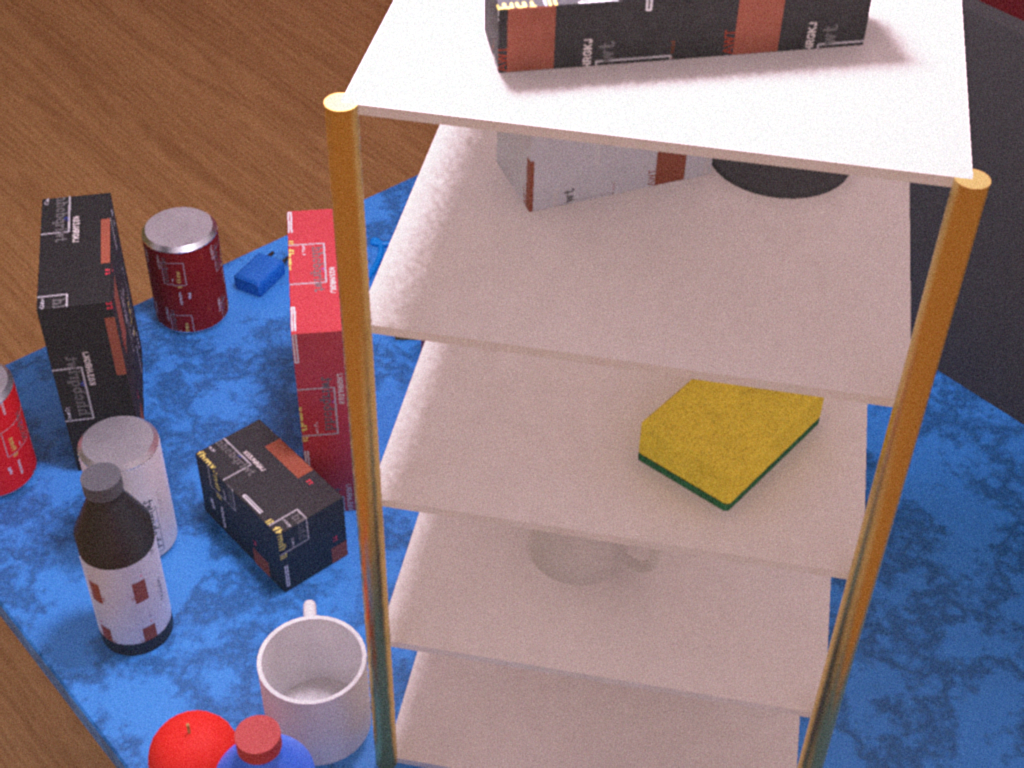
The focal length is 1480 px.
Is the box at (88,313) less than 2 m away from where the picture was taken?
yes
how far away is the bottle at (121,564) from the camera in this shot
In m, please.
1.13 m
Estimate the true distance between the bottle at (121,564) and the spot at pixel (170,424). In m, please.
0.29 m
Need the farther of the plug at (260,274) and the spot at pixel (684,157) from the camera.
the plug at (260,274)
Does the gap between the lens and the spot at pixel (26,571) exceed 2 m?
no
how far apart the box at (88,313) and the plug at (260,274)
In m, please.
0.32 m
